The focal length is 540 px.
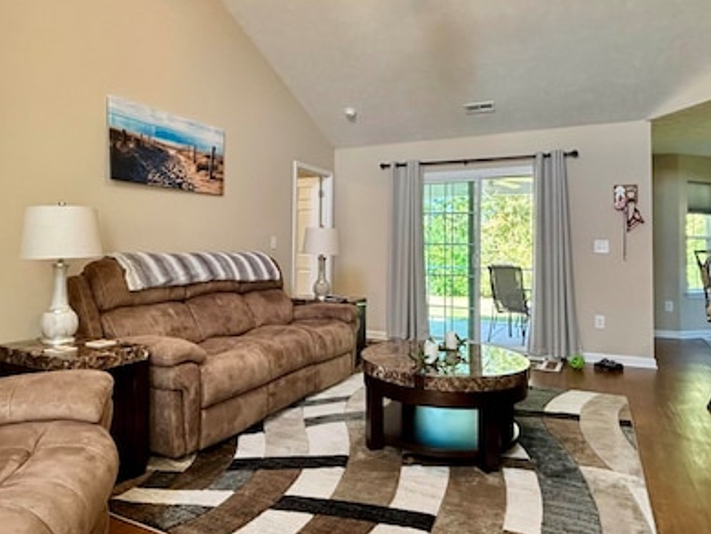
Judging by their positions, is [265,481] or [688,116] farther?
[688,116]

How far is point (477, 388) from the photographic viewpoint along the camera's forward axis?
2.64 meters

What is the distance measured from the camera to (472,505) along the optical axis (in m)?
2.38

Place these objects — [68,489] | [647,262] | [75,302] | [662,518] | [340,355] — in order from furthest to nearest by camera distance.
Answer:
[647,262] → [340,355] → [75,302] → [662,518] → [68,489]

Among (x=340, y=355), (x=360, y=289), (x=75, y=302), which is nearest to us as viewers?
(x=75, y=302)

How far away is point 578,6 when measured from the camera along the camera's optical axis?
3881 millimetres

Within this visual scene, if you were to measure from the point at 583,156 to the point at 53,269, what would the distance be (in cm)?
476

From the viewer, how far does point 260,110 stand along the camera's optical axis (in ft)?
16.2

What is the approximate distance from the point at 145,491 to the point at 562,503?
1830 mm

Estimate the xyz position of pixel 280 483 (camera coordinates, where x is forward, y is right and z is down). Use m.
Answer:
(2.55, -0.35, 0.99)

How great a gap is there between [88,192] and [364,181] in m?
3.56

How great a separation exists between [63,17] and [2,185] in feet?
3.56

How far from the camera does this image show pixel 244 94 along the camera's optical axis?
469cm

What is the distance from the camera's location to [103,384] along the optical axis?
2.05 metres

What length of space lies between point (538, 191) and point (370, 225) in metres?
1.91

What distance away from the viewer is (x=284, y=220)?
541cm

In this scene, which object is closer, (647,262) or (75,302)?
(75,302)

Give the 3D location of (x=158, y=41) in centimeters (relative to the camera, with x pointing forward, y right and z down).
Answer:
(373, -144, -164)

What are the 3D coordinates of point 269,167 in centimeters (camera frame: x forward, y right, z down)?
(514, -84, -98)

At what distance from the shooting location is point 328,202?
251 inches

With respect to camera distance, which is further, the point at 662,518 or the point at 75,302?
the point at 75,302

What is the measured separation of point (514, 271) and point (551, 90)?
72.3 inches

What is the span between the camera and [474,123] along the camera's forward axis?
218 inches
